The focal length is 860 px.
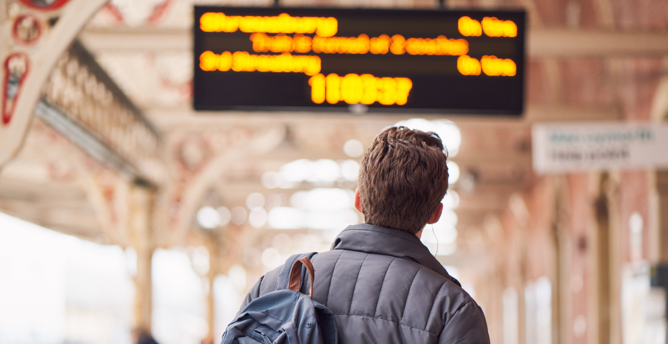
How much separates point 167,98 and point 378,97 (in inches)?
421

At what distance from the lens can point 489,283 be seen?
99.5ft

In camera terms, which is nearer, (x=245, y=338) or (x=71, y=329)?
(x=245, y=338)

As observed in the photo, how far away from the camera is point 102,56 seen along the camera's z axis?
42.8ft

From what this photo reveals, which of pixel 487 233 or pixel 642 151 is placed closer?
pixel 642 151

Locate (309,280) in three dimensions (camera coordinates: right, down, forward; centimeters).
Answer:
(-5, 23, 180)

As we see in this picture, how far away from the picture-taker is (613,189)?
440 inches

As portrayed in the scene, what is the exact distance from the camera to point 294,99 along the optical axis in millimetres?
5156

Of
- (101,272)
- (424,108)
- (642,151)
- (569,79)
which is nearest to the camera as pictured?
(424,108)

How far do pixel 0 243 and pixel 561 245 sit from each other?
10919 millimetres

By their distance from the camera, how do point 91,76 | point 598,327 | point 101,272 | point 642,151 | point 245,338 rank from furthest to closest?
1. point 101,272
2. point 598,327
3. point 91,76
4. point 642,151
5. point 245,338

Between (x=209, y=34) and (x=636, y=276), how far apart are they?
3.37 meters

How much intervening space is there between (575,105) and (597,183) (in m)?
1.55

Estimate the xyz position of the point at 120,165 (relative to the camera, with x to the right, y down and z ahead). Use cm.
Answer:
(-256, -8, 1040)

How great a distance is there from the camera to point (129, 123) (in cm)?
1060

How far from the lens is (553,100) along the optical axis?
15.1 metres

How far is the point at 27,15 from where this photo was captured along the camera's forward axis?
4.82 meters

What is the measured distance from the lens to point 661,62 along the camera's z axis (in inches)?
351

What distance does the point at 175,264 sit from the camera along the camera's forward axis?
3070 centimetres

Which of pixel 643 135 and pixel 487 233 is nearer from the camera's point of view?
pixel 643 135

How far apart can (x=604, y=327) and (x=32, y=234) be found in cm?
1325

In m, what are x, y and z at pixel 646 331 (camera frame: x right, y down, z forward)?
(2.15, 1.09, 5.91)

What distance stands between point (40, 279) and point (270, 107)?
1708 cm
